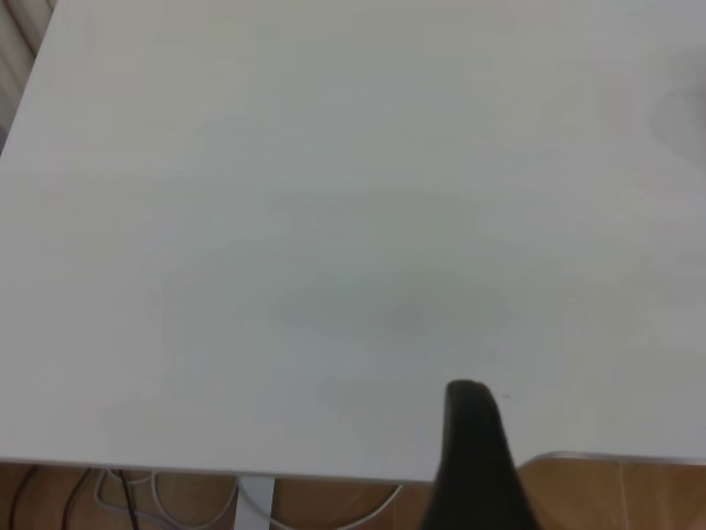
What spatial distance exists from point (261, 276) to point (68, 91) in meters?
0.255

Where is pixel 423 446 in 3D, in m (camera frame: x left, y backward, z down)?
(-0.009, -0.101, 0.026)

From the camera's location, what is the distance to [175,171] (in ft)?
1.840

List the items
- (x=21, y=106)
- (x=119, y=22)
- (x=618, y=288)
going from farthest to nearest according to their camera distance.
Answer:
1. (x=119, y=22)
2. (x=21, y=106)
3. (x=618, y=288)

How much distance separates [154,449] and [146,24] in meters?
0.392

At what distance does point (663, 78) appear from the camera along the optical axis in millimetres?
594

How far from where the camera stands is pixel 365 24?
62.7cm

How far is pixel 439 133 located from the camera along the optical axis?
1.883ft

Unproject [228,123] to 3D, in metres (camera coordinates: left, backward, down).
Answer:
(0.113, -0.581, -0.129)

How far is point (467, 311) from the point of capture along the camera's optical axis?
19.84 inches

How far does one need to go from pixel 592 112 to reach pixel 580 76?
0.128 ft

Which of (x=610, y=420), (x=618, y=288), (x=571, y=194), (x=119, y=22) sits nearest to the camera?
(x=610, y=420)

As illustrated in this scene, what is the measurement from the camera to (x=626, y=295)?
0.508 metres

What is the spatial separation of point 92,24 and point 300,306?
1.143ft

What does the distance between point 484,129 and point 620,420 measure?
0.844 feet

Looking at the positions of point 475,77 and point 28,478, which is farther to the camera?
point 28,478

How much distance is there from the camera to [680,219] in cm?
53.5

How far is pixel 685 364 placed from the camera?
0.484 m

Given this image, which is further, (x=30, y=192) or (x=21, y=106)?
(x=21, y=106)

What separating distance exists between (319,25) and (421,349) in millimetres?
325

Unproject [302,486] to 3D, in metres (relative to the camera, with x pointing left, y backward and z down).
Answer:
(0.104, -1.227, 0.386)

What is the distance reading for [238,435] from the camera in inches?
18.40

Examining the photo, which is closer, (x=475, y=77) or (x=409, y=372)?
(x=409, y=372)
